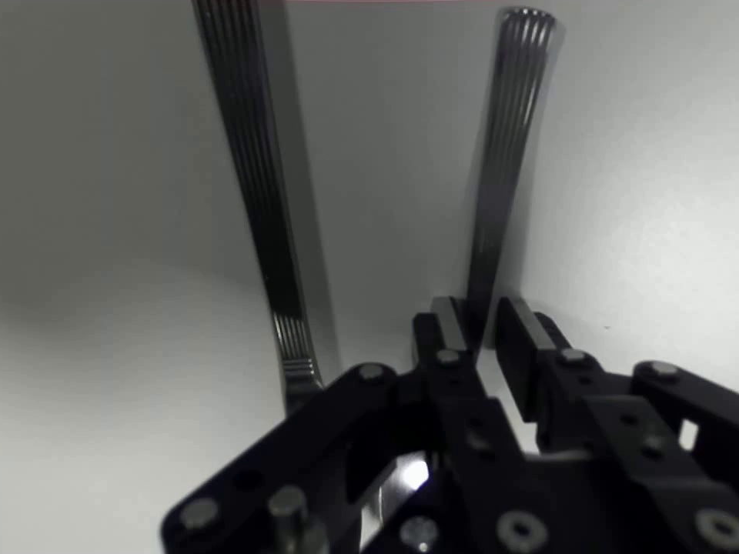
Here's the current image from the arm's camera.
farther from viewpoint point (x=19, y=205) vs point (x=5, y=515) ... Point (x=5, y=515)
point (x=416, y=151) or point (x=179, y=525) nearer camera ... Point (x=179, y=525)
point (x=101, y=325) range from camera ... 170 mm
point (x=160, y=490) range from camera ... 193 mm
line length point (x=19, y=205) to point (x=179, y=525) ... 122 mm
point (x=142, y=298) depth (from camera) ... 167 mm
